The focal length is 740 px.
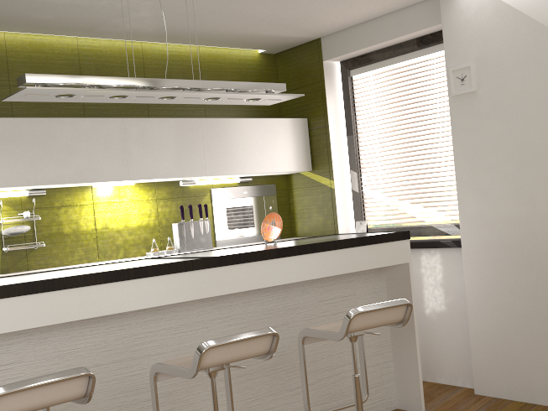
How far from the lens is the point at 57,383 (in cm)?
249

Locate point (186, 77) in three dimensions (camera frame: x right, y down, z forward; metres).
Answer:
(-0.68, -1.00, 5.82)

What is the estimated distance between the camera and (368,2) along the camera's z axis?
5.08 m

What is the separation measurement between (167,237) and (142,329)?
2.02m

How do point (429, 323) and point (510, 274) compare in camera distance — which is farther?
point (429, 323)

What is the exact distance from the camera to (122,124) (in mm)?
5069

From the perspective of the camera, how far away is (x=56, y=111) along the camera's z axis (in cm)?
512

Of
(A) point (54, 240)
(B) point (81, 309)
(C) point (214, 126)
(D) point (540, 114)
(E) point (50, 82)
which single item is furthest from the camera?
(C) point (214, 126)

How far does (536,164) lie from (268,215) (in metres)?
1.62

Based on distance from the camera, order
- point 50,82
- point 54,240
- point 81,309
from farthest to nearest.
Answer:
point 54,240, point 50,82, point 81,309

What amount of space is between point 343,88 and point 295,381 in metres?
2.70

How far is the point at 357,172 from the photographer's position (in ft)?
19.7

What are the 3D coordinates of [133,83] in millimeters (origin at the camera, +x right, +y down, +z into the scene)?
(-714, -621, 3783)

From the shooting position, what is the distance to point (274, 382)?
414cm

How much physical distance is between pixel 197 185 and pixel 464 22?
2300 millimetres

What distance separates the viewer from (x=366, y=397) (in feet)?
12.8

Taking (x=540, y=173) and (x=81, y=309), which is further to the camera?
(x=540, y=173)

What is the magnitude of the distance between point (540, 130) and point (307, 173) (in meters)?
2.18

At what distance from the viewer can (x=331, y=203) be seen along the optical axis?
6026mm

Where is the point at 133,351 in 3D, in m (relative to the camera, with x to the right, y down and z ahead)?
(-0.69, 0.71, 3.59)

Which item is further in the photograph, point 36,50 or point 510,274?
point 36,50

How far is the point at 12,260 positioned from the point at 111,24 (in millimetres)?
1697

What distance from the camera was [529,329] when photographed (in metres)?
4.61
